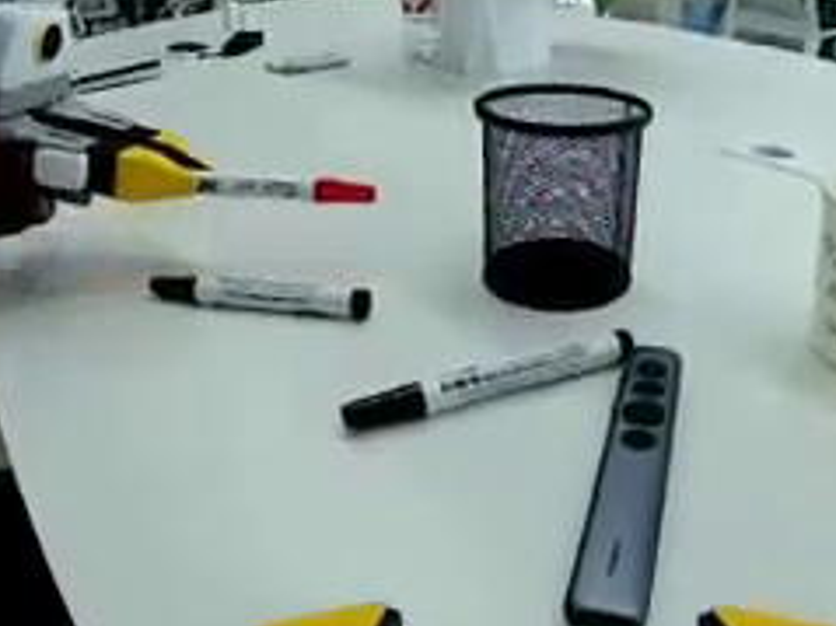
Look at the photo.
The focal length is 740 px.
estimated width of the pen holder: 8 centimetres
